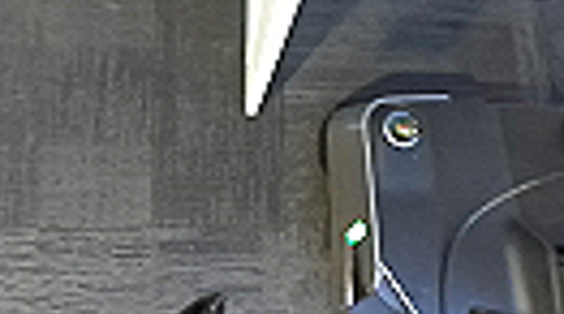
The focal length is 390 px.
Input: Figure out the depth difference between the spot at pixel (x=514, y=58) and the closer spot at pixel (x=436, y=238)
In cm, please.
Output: Approx. 43.3 cm
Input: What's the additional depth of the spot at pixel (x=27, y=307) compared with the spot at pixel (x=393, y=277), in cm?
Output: Approx. 17.0 cm
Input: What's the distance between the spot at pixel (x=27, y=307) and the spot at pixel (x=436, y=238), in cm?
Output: Approx. 71.1 cm
